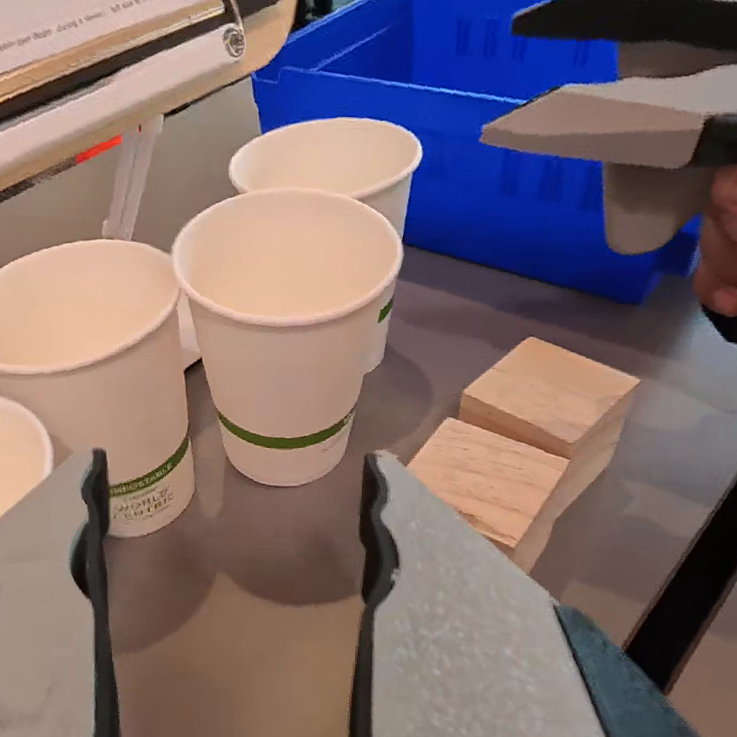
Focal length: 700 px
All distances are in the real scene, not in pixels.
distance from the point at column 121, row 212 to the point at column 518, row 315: 24.7cm.
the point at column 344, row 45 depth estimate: 58.5cm.
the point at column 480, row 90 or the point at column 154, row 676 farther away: The point at column 480, row 90.
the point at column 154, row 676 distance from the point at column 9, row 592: 19.7cm.
